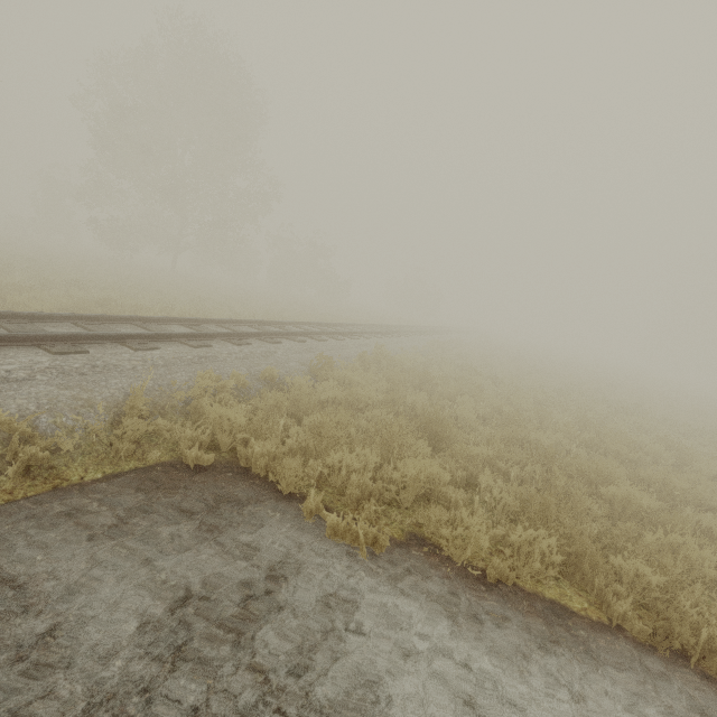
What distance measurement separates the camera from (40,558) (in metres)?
2.99

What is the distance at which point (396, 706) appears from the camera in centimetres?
255

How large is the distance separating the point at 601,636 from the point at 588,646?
0.25 m

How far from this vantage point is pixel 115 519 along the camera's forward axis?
11.7 ft

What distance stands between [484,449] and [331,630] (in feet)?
13.2

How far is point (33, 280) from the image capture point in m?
12.4

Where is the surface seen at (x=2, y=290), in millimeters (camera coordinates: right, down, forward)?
(-9968, -1899, 10047)

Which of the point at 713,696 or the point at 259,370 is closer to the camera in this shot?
the point at 713,696

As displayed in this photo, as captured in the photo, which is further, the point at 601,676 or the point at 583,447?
the point at 583,447

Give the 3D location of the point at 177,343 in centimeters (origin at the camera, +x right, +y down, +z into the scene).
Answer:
(-387, -32, 768)

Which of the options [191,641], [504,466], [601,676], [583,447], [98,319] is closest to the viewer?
[191,641]

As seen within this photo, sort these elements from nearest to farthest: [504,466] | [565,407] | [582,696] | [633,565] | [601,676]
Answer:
1. [582,696]
2. [601,676]
3. [633,565]
4. [504,466]
5. [565,407]

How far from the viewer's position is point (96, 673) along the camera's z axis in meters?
2.33

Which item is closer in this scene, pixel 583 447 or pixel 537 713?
pixel 537 713

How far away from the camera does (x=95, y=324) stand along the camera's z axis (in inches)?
295

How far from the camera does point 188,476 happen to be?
4418 mm

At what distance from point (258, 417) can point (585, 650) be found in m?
4.48

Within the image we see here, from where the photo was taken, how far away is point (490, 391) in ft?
38.3

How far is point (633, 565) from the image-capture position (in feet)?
12.4

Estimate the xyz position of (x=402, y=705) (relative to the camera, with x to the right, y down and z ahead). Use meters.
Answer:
(0.32, 2.48, 2.57)

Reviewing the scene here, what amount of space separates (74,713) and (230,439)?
308cm

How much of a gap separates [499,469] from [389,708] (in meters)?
4.37

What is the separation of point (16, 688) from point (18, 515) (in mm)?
1677
